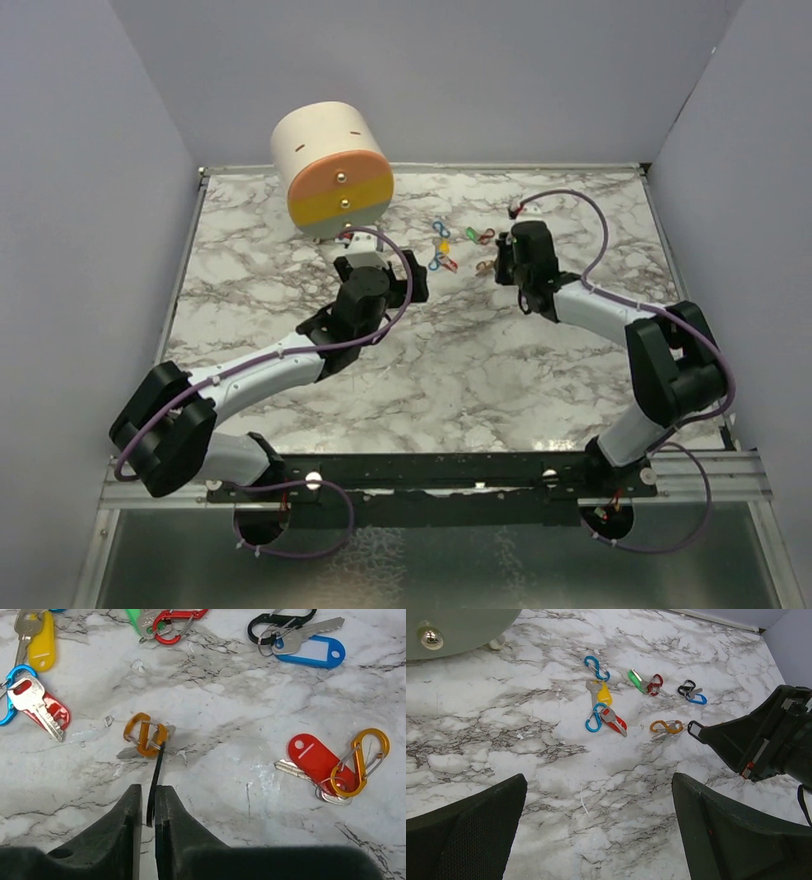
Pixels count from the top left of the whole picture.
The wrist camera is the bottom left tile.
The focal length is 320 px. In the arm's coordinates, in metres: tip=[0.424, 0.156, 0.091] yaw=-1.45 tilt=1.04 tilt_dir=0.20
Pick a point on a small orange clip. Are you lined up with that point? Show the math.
Small orange clip: at (146, 734)
Going straight down, the gripper lands at: (166, 794)
Error right in the picture ≈ -0.013 m
Error up in the picture ≈ 0.041 m
Picture right, in the arm's axes = (cos(yaw), sin(yaw)) = (cos(-1.45), sin(-1.45)) = (0.121, -0.993)
Picture up, in the arm's axes = (-sin(yaw), cos(yaw)) = (0.993, 0.121)
Move = error right × picture right + error up × picture up = -0.013 × (0.121, -0.993) + 0.041 × (0.993, 0.121) = (0.039, 0.018) m
Goal = tip + move = (0.424, 0.156) + (0.039, 0.018) = (0.463, 0.174) m
Length of the move = √(0.039² + 0.018²) = 0.043 m
Lined up (within 0.02 m)? 0.043 ≥ 0.02, so no
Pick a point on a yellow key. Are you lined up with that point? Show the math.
Yellow key: at (41, 648)
Going straight down, the gripper lands at: (166, 794)
Error right in the picture ≈ -0.092 m
Error up in the picture ≈ 0.108 m
Picture right, in the arm's axes = (cos(yaw), sin(yaw)) = (cos(-1.45), sin(-1.45)) = (0.121, -0.993)
Picture up, in the arm's axes = (-sin(yaw), cos(yaw)) = (0.993, 0.121)
Move = error right × picture right + error up × picture up = -0.092 × (0.121, -0.993) + 0.108 × (0.993, 0.121) = (0.096, 0.104) m
Goal = tip + move = (0.424, 0.156) + (0.096, 0.104) = (0.520, 0.260) m
Length of the move = √(0.096² + 0.104²) = 0.142 m
Lined up (within 0.02 m)? 0.142 ≥ 0.02, so no
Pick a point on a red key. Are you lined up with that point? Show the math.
Red key: at (51, 713)
Going straight down, the gripper lands at: (166, 794)
Error right in the picture ≈ -0.082 m
Error up in the picture ≈ 0.058 m
Picture right, in the arm's axes = (cos(yaw), sin(yaw)) = (cos(-1.45), sin(-1.45)) = (0.121, -0.993)
Picture up, in the arm's axes = (-sin(yaw), cos(yaw)) = (0.993, 0.121)
Move = error right × picture right + error up × picture up = -0.082 × (0.121, -0.993) + 0.058 × (0.993, 0.121) = (0.048, 0.088) m
Goal = tip + move = (0.424, 0.156) + (0.048, 0.088) = (0.472, 0.244) m
Length of the move = √(0.048² + 0.088²) = 0.100 m
Lined up (within 0.02 m)? 0.100 ≥ 0.02, so no
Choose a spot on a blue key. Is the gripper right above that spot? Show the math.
Blue key: at (312, 650)
Going straight down, the gripper lands at: (166, 794)
Error right in the picture ≈ 0.102 m
Error up in the picture ≈ 0.096 m
Picture right, in the arm's axes = (cos(yaw), sin(yaw)) = (cos(-1.45), sin(-1.45)) = (0.121, -0.993)
Picture up, in the arm's axes = (-sin(yaw), cos(yaw)) = (0.993, 0.121)
Move = error right × picture right + error up × picture up = 0.102 × (0.121, -0.993) + 0.096 × (0.993, 0.121) = (0.108, -0.090) m
Goal = tip + move = (0.424, 0.156) + (0.108, -0.090) = (0.532, 0.066) m
Length of the move = √(0.108² + (-0.090)²) = 0.141 m
Lined up (within 0.02 m)? 0.141 ≥ 0.02, so no
